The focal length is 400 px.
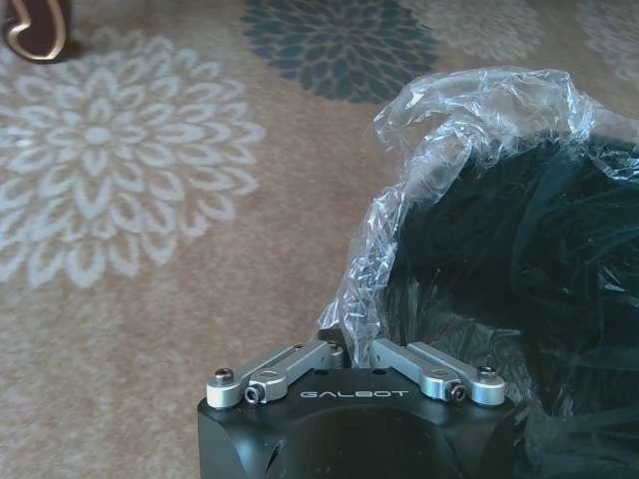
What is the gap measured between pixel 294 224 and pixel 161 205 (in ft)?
0.570

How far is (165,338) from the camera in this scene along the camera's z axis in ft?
1.427

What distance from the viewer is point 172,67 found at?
24.40 inches

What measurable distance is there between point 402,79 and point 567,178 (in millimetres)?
573

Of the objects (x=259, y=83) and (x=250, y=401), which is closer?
(x=250, y=401)

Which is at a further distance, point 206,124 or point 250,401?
point 206,124

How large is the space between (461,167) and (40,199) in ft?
1.667

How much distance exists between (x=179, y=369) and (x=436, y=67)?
0.686 meters

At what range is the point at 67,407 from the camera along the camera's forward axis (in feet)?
1.272

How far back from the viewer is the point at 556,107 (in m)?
0.184

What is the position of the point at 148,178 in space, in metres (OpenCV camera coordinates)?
(-0.231, -0.089, 0.522)

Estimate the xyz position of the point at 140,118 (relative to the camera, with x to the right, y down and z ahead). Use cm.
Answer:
(-26.2, -18.3, 56.5)

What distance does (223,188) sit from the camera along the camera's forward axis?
0.538 m

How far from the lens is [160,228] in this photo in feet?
1.619

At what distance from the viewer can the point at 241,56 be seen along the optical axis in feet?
2.168

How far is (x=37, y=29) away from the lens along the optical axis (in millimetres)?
534

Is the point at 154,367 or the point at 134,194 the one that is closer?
the point at 154,367

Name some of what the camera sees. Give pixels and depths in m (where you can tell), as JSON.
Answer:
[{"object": "trash bin", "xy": [519, 259], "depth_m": 0.242}, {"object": "crinkled clear liner", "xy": [459, 111]}]
